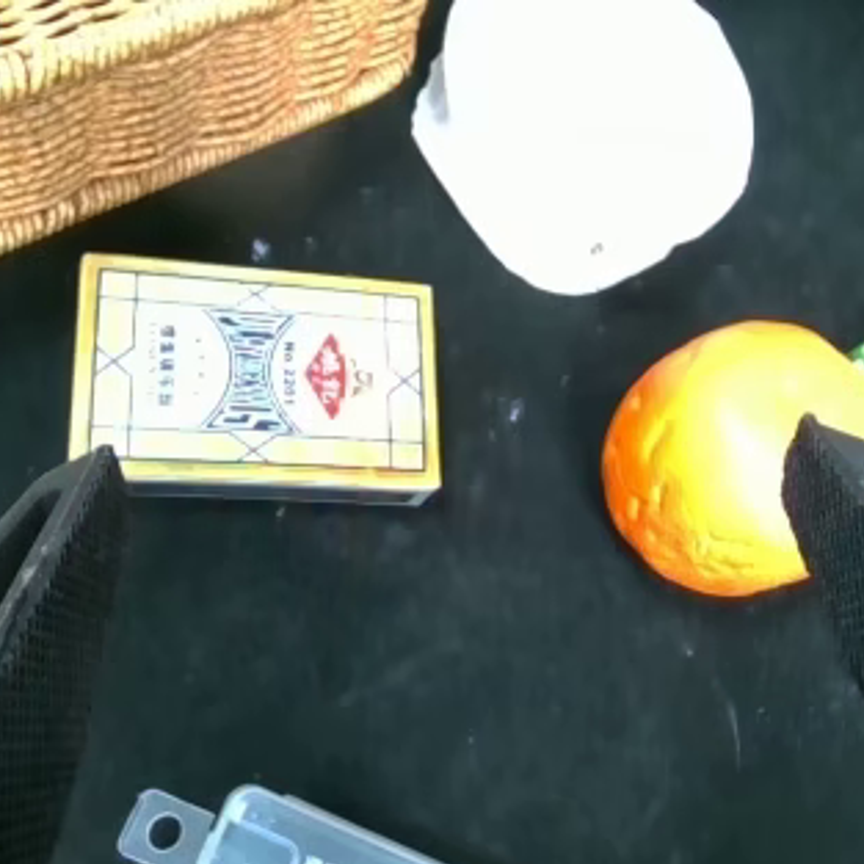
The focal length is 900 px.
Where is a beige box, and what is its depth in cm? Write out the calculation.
Location: (255, 371)
Edges: (74, 371), (435, 395)
Apparent size = √((435 − 74)² + (395 − 371)²) = 362 px
True size ≈ 9.5 cm
Distance from the camera = focal length × true size / apparent size = 900 × 9.5 / 362 = 23.6 cm
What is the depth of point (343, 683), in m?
0.24
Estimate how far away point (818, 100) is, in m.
0.34
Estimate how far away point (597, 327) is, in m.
0.28
